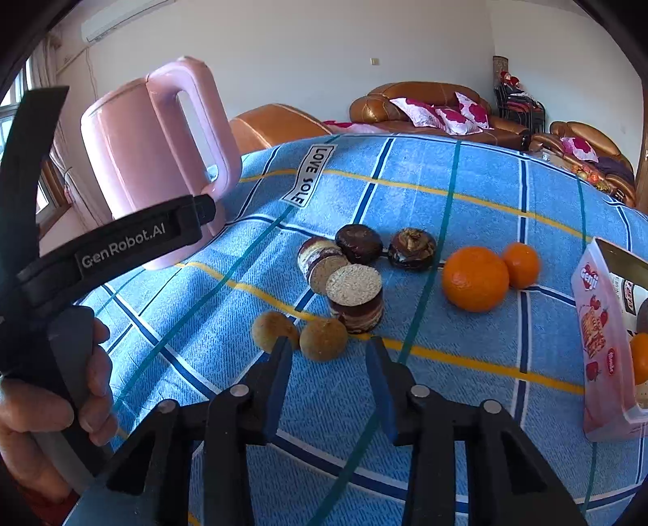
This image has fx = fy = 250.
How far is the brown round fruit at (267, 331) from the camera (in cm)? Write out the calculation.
True span ≈ 2.8 cm
Opposite edges: (251, 333), (296, 328)
Span in the image = √((296 - 251)² + (333 - 328)²) = 45 px
Depth = focal length · true span / span in the image = 250 · 2.8 / 45 = 15.6 cm
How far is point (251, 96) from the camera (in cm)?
156.9
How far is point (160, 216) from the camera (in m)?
0.080
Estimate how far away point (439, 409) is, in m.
0.064
